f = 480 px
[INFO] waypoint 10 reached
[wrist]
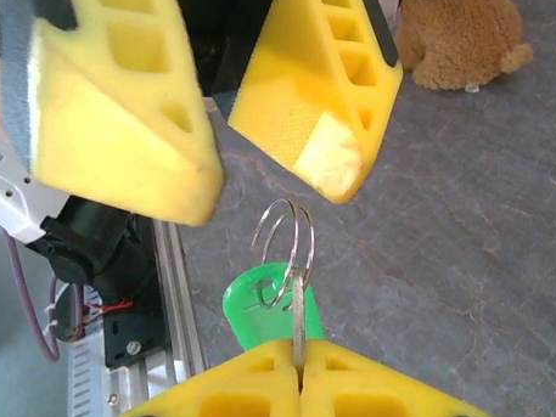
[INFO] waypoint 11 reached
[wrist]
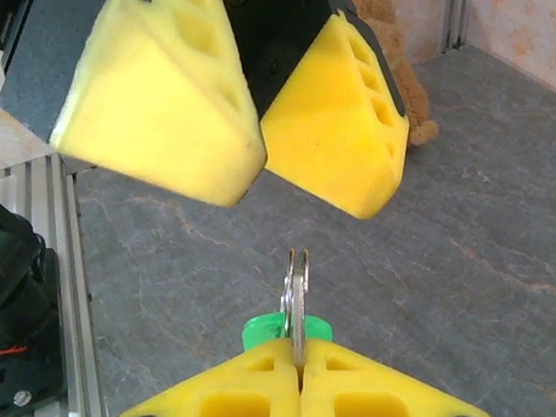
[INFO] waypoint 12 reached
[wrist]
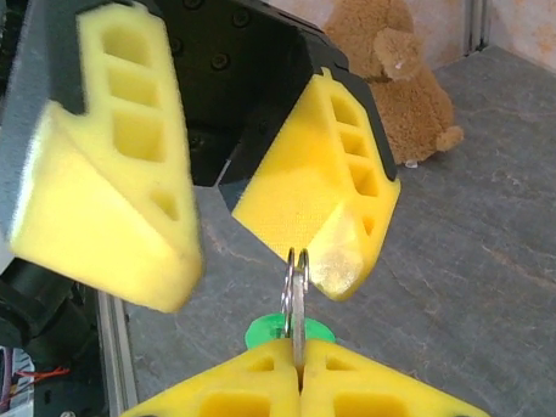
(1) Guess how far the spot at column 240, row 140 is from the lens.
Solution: Somewhere near 169 millimetres.
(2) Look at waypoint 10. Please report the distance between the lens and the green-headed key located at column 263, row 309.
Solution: Approximately 116 millimetres.
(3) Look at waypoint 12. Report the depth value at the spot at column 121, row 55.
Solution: 104 millimetres.
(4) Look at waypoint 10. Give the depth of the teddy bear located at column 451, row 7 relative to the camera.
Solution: About 510 millimetres.
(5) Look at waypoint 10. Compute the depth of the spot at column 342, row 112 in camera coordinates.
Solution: About 108 millimetres.
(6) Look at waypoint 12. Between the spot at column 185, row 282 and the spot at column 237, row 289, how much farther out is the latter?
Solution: The spot at column 237, row 289 is farther by 462 millimetres.
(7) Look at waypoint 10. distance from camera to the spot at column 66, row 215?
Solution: Depth: 440 millimetres.
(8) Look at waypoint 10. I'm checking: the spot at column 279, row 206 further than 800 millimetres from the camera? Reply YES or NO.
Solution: NO
